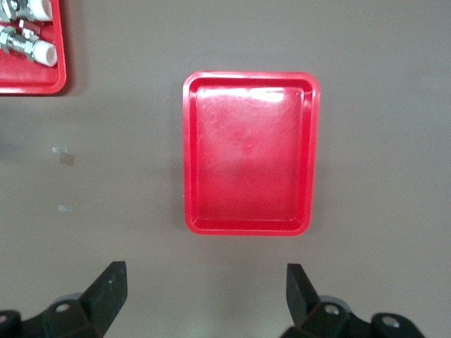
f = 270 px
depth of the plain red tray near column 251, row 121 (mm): 562
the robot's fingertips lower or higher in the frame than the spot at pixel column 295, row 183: lower
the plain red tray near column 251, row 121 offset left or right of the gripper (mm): right 64
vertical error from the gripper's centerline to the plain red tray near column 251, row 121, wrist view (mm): up 113
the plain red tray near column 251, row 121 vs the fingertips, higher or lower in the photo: higher
